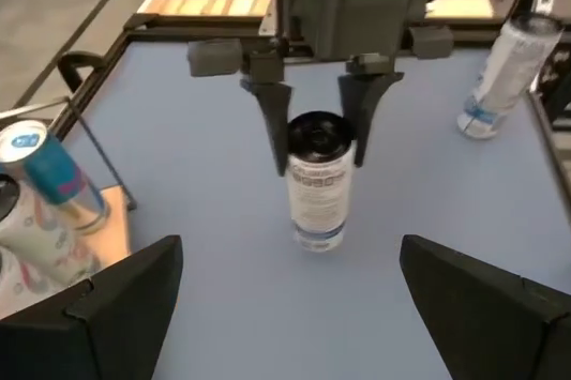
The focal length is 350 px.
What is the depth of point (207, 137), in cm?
56.3
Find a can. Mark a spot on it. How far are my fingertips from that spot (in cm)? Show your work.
Where the fingertips would meet: at (292, 251), depth: about 11.0 cm
Can: at (25, 148), depth: about 30.5 cm
Forward = object depth - fingertip depth = 30.5 - 11.0 = 19.5 cm
Right of the fingertips: about -21.9 cm
Down from the fingertips: about -5.7 cm
Straight-line distance = sqrt(forward^2 + right^2 + down^2) = sqrt(19.5^2 + (-21.9)^2 + (-5.7)^2) = 29.9 cm
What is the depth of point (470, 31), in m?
0.650
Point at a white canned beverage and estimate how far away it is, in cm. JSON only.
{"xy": [319, 169], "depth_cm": 27.4}
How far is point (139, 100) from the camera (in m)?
0.630
